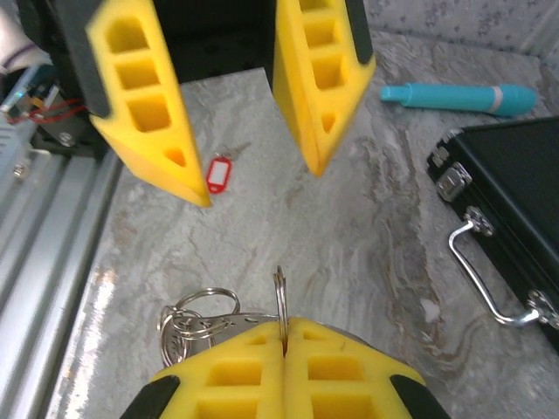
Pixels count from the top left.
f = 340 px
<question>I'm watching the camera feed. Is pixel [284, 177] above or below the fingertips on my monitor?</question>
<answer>above</answer>
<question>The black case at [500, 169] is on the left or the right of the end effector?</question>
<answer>right</answer>
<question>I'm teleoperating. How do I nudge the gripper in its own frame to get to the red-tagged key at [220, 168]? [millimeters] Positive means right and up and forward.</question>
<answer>(-64, -42, 277)</answer>
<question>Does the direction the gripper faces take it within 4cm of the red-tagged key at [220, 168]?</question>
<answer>nope</answer>
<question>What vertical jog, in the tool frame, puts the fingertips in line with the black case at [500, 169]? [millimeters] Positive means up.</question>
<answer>-37</answer>
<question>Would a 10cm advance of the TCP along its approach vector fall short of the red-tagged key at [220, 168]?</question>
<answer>yep</answer>
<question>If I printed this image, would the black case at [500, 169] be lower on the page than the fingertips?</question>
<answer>nope</answer>
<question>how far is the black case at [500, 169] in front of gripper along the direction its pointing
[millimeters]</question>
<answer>255</answer>
